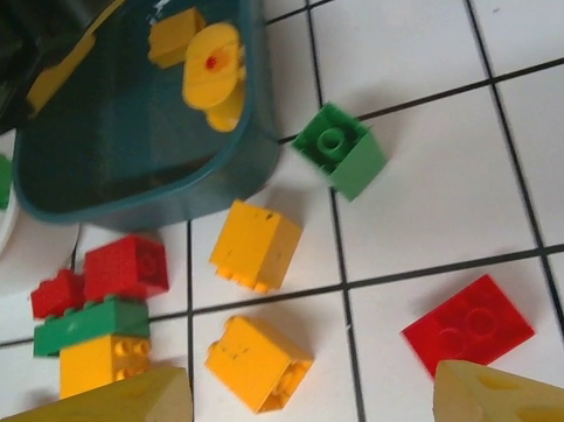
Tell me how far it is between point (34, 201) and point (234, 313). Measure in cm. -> My estimate is 13.6 cm.
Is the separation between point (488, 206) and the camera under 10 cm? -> No
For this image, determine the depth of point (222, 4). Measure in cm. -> Depth: 35.4 cm.
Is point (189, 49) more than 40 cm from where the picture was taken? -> No
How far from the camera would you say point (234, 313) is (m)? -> 0.273 m or so.
